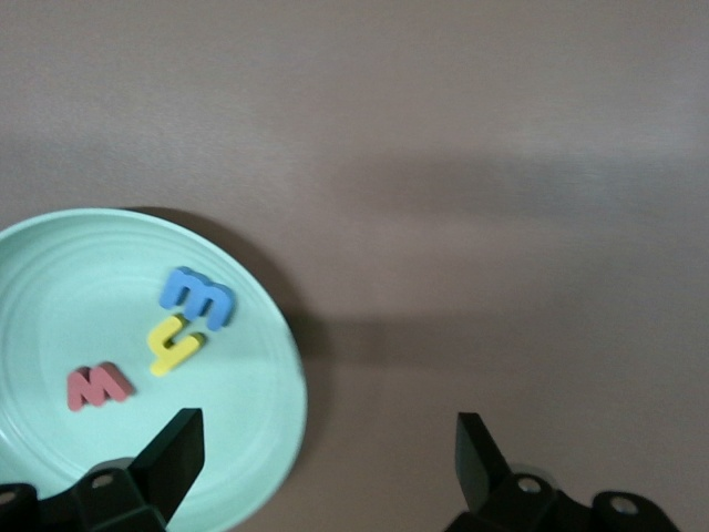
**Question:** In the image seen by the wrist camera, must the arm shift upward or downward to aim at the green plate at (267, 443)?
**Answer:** Down from the camera's view.

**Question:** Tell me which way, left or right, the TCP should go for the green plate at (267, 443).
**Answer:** The answer is left.

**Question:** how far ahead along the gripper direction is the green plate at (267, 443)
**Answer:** I'd say 80 mm.

